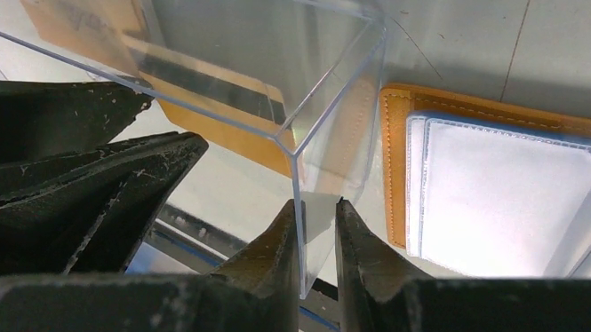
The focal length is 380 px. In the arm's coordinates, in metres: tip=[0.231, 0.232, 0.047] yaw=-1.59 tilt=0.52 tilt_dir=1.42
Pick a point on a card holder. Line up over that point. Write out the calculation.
Card holder: at (509, 187)
Going straight down, the gripper lands at: (356, 152)
Gap right in the image ≈ 0.061 m
Gap up in the image ≈ 0.017 m (measured parallel to the ground, though from here the point appears below the landing spot)
Image right, in the arm's axes = (cos(yaw), sin(yaw)) = (cos(-1.59), sin(-1.59)) = (-0.019, -1.000)
Image up, in the arm's axes = (-sin(yaw), cos(yaw)) = (1.000, -0.019)
Move = gap right × image right + gap up × image up = 0.061 × (-0.019, -1.000) + 0.017 × (1.000, -0.019) = (0.016, -0.061) m
New position = tip + move = (0.231, 0.232) + (0.016, -0.061) = (0.247, 0.171) m
Length of the move = √(0.016² + (-0.061)²) = 0.063 m
Lined up before moving (within 0.02 m)? 0.063 ≥ 0.02, so no
